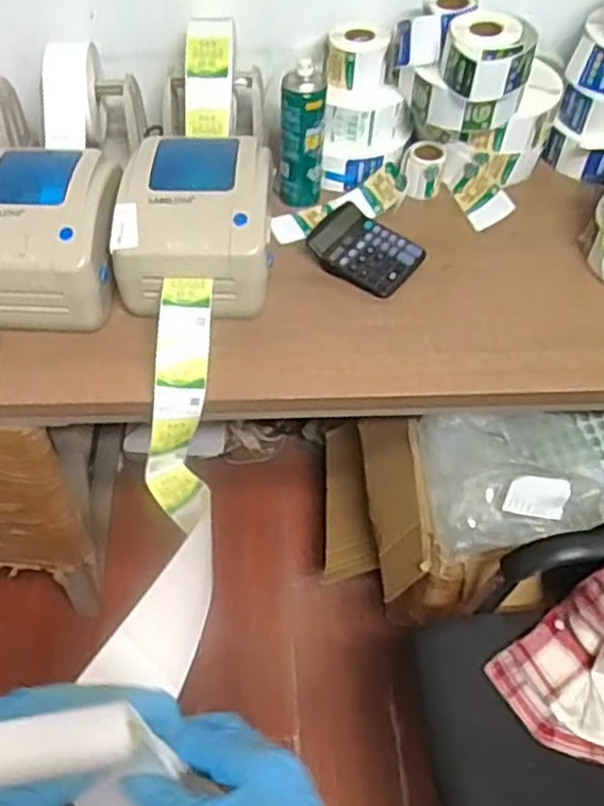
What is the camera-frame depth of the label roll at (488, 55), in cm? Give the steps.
Edges: (441, 53), (535, 53)
True size across the view ≈ 12.9 cm
Apparent size = 535 - 441 = 94 px
Focal length ≈ 750 px
Depth = focal length * true size / apparent size = 750 * 12.9 / 94 = 102.9 cm
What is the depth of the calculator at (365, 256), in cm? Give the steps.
Edges: (317, 225), (406, 281)
True size across the view ≈ 15.5 cm
Apparent size = sqrt((406 - 317)^2 + (281 - 225)^2) = 105 px
Depth = focal length * true size / apparent size = 750 * 15.5 / 105 = 110.7 cm
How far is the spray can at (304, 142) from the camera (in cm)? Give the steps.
Edges: (304, 58), (299, 208)
True size across the view ≈ 22.6 cm
Apparent size = sqrt((304 - 299)^2 + (208 - 58)^2) = 150 px
Depth = focal length * true size / apparent size = 750 * 22.6 / 150 = 113.0 cm
